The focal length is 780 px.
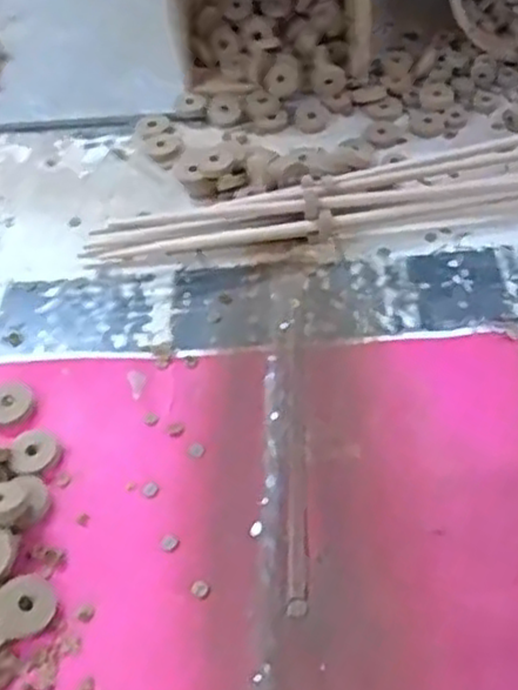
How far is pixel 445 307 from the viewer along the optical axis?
0.624m

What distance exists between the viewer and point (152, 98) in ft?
2.690

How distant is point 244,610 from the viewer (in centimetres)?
50.0

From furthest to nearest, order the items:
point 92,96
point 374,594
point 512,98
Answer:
point 92,96, point 512,98, point 374,594

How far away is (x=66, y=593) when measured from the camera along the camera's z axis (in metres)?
0.519

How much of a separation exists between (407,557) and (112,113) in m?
0.555

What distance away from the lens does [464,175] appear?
2.276 feet

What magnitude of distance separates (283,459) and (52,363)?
0.647ft

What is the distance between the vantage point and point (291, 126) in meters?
0.792

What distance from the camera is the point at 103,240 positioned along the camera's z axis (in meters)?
0.688

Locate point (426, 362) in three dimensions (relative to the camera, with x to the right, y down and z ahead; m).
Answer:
(0.129, 0.013, 0.591)

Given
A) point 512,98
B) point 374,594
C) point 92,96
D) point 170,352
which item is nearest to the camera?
point 374,594

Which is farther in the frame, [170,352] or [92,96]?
[92,96]

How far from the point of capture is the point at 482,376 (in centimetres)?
57.6

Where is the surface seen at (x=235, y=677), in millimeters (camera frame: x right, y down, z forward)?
(-13, 193, 477)

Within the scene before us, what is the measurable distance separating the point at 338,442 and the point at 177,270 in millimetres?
221

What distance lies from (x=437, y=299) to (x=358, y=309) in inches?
2.60

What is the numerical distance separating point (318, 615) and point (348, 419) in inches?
5.44

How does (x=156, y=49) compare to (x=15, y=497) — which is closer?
(x=15, y=497)

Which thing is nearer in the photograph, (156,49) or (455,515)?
(455,515)

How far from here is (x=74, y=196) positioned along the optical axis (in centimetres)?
75.7

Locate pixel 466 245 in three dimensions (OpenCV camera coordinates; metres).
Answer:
(0.181, -0.087, 0.662)

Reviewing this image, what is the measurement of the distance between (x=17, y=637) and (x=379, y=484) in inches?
9.63
